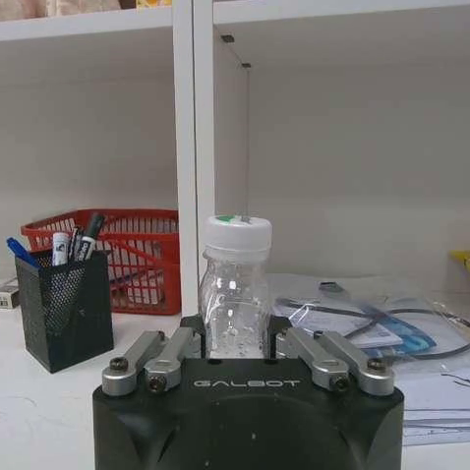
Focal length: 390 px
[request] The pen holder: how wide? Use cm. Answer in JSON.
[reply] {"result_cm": 9.1}
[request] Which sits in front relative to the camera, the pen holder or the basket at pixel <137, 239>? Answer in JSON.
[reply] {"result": "pen holder"}
